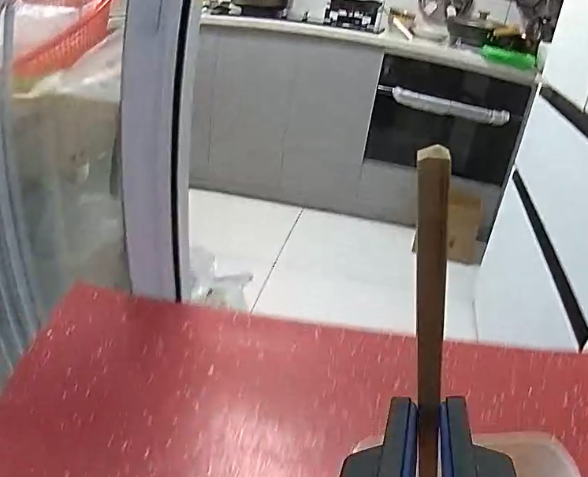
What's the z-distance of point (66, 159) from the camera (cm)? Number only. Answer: 71.6
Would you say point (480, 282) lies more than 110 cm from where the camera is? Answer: yes
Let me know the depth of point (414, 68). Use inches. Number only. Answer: 69.8
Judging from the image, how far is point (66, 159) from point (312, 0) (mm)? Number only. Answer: 1663
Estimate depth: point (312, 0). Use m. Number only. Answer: 2.027
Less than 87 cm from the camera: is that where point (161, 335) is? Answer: yes
